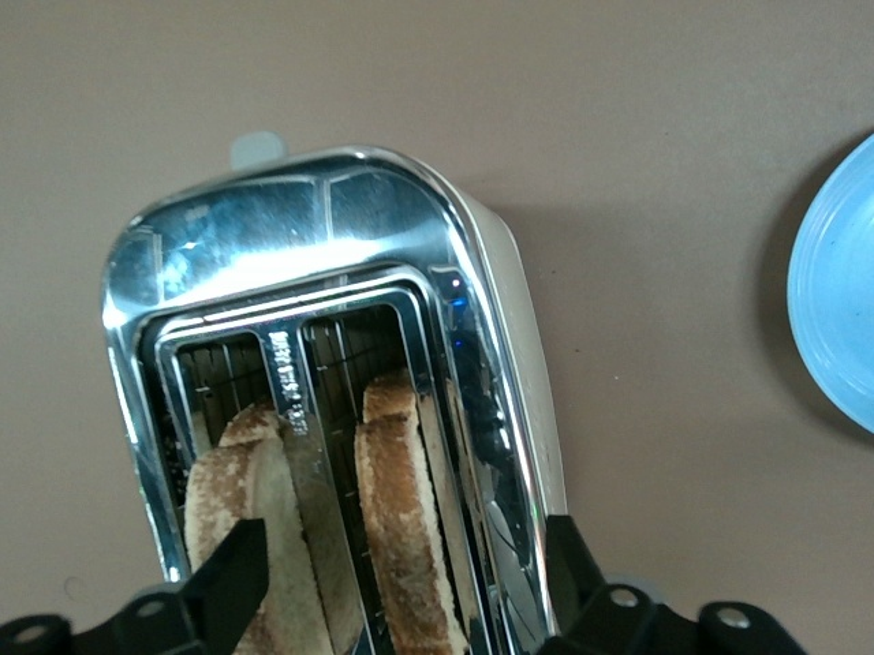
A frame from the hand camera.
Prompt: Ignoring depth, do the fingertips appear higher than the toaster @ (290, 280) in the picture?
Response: No.

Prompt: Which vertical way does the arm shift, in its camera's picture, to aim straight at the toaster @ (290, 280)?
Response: Up in the wrist-cam view.

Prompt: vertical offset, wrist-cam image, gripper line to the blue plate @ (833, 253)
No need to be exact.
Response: Target offset 10 cm up.

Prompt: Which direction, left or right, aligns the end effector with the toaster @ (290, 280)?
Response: From what I can see, left.

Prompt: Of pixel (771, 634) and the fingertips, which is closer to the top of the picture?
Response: The fingertips are nearer the top of the picture than pixel (771, 634).

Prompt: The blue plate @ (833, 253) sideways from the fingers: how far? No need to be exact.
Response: About 23 cm to the right, I think.

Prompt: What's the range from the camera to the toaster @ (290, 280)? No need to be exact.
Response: Depth: 18 cm.

